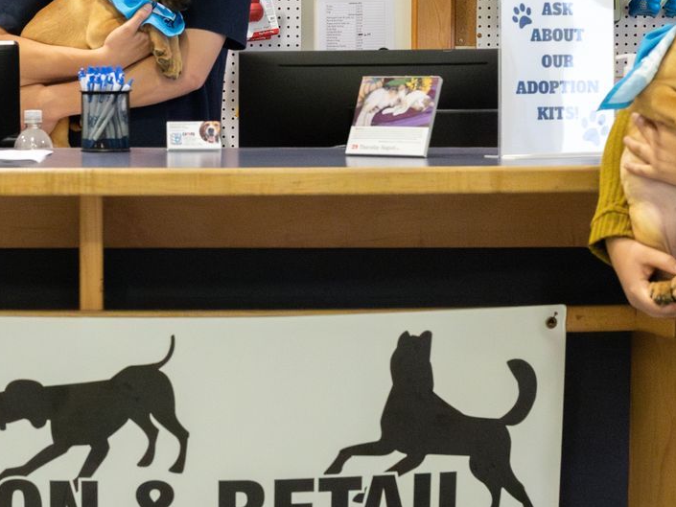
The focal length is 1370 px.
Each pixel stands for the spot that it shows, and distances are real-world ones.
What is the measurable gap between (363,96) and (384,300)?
0.36 m

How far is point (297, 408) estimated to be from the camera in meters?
1.99

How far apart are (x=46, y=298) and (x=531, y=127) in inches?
30.9

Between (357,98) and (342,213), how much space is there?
531mm

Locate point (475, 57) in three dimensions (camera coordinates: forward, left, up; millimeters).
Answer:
(2658, -253, 369)

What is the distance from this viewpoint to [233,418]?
6.45 ft

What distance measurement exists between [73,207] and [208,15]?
1.35 meters

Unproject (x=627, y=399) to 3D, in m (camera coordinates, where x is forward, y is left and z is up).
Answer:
(2.19, -0.43, -0.22)

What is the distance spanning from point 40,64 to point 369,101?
3.63ft

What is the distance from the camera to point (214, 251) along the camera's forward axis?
2.07m

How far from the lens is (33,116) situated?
90.9 inches

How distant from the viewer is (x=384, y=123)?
2186mm

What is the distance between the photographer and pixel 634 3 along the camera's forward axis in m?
4.69

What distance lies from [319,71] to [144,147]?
0.60 metres

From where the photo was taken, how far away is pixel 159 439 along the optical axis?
195 cm

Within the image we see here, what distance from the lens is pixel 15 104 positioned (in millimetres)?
2432

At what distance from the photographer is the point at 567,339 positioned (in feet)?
7.04

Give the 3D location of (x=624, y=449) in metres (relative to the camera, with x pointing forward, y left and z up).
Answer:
(2.19, -0.43, -0.30)
